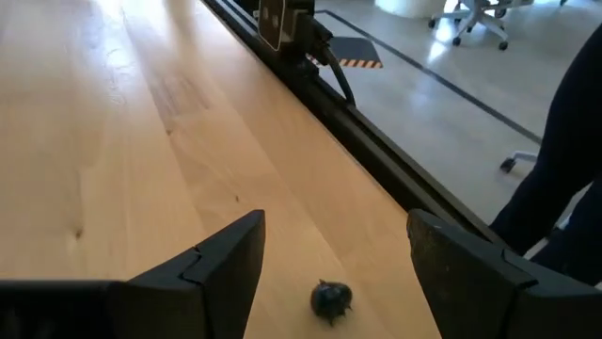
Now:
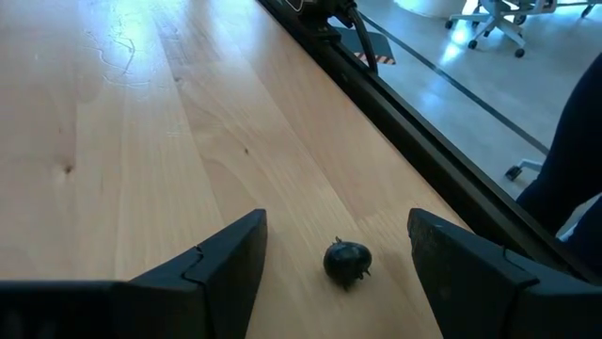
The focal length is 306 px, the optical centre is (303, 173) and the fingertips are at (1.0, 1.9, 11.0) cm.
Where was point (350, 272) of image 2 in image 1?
[334, 309]
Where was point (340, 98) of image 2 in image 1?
[321, 135]
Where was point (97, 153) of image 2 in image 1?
[102, 216]
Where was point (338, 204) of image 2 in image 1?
[322, 243]
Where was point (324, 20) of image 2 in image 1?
[303, 56]
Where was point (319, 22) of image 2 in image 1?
[297, 59]
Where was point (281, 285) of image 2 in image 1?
[271, 323]
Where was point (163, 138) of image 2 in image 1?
[161, 195]
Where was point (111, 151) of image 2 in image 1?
[115, 212]
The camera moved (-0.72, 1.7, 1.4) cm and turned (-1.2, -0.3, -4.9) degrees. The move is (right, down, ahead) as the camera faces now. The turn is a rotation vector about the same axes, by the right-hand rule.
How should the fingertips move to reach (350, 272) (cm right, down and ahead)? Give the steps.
Same point in image 1: (334, 309)
Lens distortion: small
Corrected for the turn = (334, 309) rotated by (1.2, 0.3, 4.9) degrees = (324, 304)
Parallax in y = 304 - 272 = 32 px
Pixels from centre = 304 - 173 = 131 px
Depth = (focal length * move down - pixels from centre * move ahead) / parallax = (306 * 1.7 - 131 * 1.4) / 32 = (520.2 - 183.4) / 32 = 336.8 / 32 = 10.5 cm
Right of the camera = (x - centre x) * depth / focal length = (350 - 303) * 10.5 / 306 = 1.6 cm
Down from the camera = (y - centre y) * depth / focal length = (272 - 173) * 10.5 / 306 = 3.4 cm
From the fingertips = (right, down, depth) - fingertips = (1.6, 3.4, 10.5) - (1.0, 1.9, 11.0) = (0.6, 1.5, -0.5) cm
If I closed now, would that point be between the fingertips? maybe
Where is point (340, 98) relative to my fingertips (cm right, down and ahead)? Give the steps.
Same point in image 1: (321, 135)
Lens distortion: small
Corrected for the turn = (321, 135) rotated by (1.2, 0.3, 4.9) degrees = (326, 130)
Parallax in y = 130 - 98 = 32 px
Pixels from centre = 130 - 173 = -43 px
Depth = (focal length * move down - pixels from centre * move ahead) / parallax = (306 * 1.7 - (-43) * 1.4) / 32 = (520.2 - (-60.2)) / 32 = 580.4 / 32 = 18.1 cm
Right of the camera = (x - centre x) * depth / focal length = (340 - 303) * 18.1 / 306 = 2.2 cm
Down from the camera = (y - centre y) * depth / focal length = (98 - 173) * 18.1 / 306 = -4.4 cm
From the fingertips = (right, down, depth) - fingertips = (2.2, -4.4, 18.1) - (1.0, 1.9, 11.0) = (1.2, -6.3, 7.1) cm
If I closed now, would that point be between the fingertips? no
